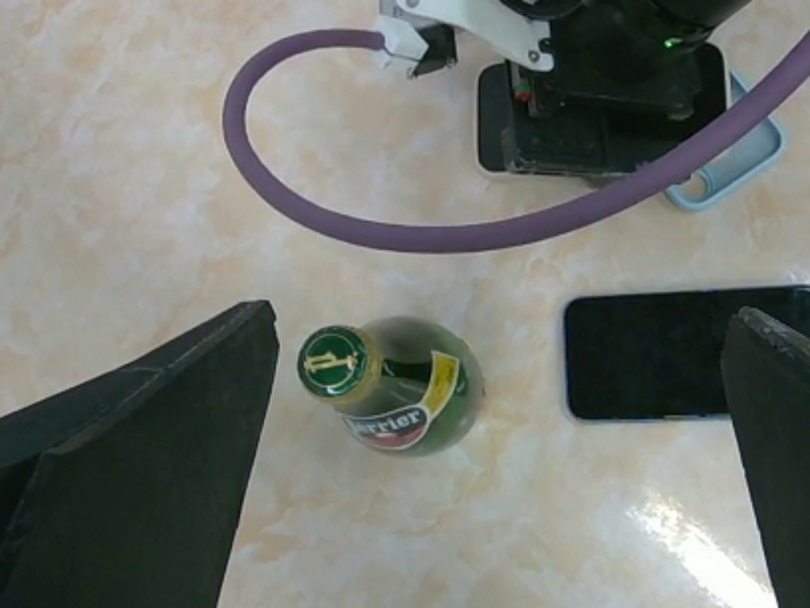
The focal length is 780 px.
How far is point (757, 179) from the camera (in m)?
0.459
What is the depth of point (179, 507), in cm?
10.7
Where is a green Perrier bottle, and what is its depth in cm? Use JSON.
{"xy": [396, 388], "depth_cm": 30.5}
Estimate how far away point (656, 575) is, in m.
0.409
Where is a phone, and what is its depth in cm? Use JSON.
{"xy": [495, 124], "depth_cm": 37.1}
